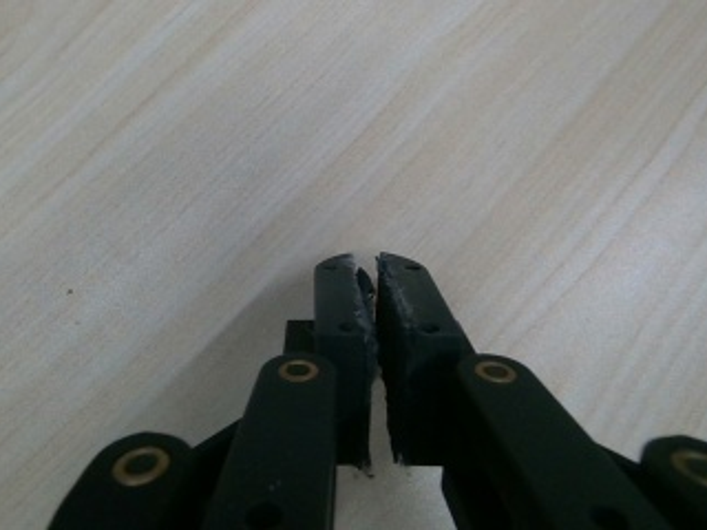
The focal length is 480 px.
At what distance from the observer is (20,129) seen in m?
0.116

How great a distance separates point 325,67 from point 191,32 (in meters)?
0.037

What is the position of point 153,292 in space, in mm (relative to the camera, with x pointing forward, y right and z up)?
(111, -48, -7)

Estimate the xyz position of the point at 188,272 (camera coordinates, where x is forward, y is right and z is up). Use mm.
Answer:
(113, -40, -2)

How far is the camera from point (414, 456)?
0.080 m

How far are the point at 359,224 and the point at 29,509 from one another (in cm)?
9.8

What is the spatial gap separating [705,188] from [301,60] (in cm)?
11.2

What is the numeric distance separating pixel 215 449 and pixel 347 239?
0.216 ft

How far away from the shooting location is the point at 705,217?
0.129 m

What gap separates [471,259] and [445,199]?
0.65 inches

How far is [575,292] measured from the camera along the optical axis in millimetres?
122

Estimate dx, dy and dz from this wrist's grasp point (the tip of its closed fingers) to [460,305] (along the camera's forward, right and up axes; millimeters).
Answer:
(4, 23, -2)

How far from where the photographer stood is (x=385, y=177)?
0.402 feet

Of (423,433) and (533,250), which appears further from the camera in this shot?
(533,250)

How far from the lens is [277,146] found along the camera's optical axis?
121 mm

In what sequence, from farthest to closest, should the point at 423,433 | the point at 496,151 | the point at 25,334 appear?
the point at 496,151
the point at 25,334
the point at 423,433

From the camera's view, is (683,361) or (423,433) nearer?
(423,433)

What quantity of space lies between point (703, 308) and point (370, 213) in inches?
3.42

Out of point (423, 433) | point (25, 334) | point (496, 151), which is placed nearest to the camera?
point (423, 433)

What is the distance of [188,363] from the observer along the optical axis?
0.109m

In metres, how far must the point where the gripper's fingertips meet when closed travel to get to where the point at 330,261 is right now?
0.012

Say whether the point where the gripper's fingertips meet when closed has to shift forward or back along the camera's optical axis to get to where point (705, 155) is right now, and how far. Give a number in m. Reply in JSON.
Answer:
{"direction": "forward", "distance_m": 0.019}

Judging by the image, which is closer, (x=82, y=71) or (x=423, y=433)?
(x=423, y=433)

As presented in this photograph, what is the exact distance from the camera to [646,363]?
4.73 inches

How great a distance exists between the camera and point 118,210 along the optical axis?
11.4 centimetres

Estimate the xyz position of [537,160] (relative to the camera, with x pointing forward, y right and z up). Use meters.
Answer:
(0.128, 0.048, 0.027)

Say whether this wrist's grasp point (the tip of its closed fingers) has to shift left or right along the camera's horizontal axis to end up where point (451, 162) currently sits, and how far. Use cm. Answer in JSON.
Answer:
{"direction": "right", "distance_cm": 2.2}
